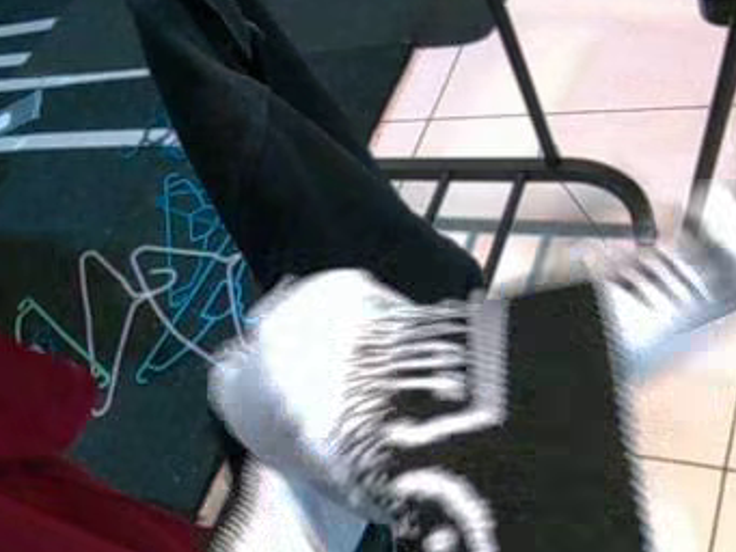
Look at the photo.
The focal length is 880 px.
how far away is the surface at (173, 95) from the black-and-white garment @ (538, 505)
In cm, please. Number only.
38
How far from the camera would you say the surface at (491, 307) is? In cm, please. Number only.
10
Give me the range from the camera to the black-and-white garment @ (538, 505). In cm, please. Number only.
7
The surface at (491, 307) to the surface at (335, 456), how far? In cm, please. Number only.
3
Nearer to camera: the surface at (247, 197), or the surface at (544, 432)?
surface at (544, 432)
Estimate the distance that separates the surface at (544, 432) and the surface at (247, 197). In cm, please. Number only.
38
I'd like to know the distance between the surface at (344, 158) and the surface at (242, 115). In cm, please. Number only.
7
